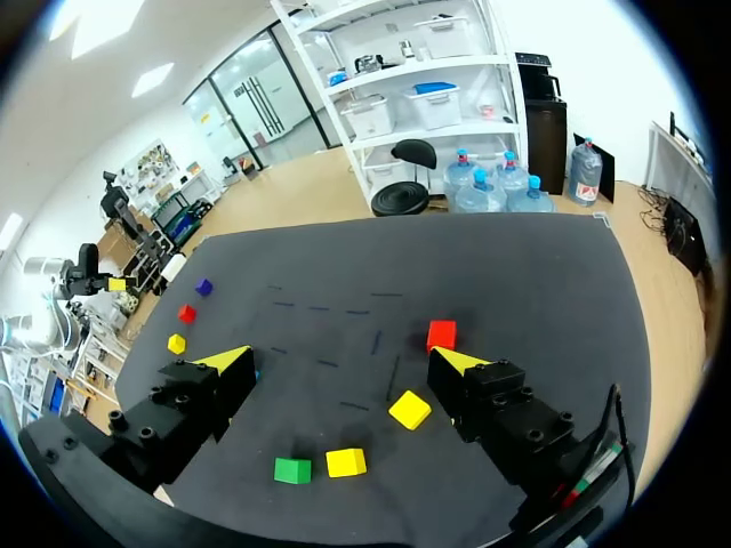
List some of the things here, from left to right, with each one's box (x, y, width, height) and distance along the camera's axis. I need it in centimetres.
yellow cube: [168, 333, 18, 22], 41.0 cm
red cube: [178, 305, 18, 19], 47.2 cm
blue cube: [195, 279, 19, 18], 52.7 cm
yellow cube: [326, 449, 41, 28], 17.9 cm
clear plastic storage bin: [342, 95, 52, 44], 123.4 cm
white metal shelf: [351, 119, 169, 31], 122.7 cm
black stool: [371, 139, 65, 78], 118.1 cm
yellow cube: [388, 390, 44, 40], 19.7 cm
clear plastic storage bin: [407, 87, 56, 43], 103.1 cm
red cube: [426, 320, 31, 34], 23.9 cm
large plastic water bottle: [444, 148, 32, 64], 108.5 cm
large plastic water bottle: [456, 168, 50, 45], 92.2 cm
large plastic water bottle: [497, 151, 32, 44], 91.3 cm
large plastic water bottle: [507, 176, 48, 36], 80.1 cm

